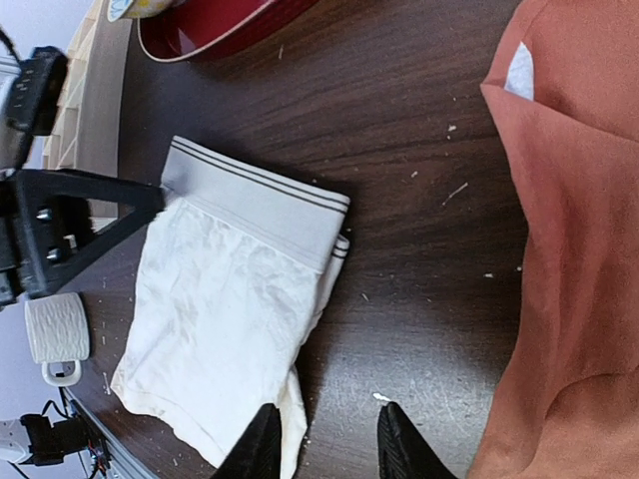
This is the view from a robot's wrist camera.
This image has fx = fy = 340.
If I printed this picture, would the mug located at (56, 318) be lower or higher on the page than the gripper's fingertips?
In the picture, the mug located at (56, 318) appears higher than the gripper's fingertips.

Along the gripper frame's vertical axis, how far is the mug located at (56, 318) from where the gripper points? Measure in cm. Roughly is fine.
Move 15cm down.

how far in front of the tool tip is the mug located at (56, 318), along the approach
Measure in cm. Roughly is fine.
Around 21cm to go.

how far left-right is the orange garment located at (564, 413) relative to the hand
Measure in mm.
About 90mm right, I think.

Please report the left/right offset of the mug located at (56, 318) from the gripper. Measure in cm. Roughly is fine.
Looks like 36cm left.

